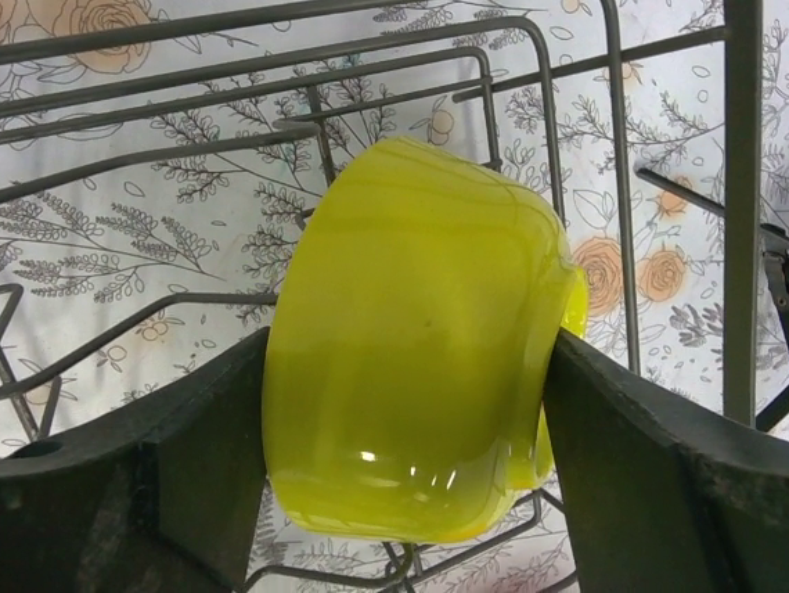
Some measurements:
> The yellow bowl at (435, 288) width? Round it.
6 centimeters
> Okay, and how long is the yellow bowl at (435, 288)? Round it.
9 centimeters
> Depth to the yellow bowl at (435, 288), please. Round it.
12 centimeters
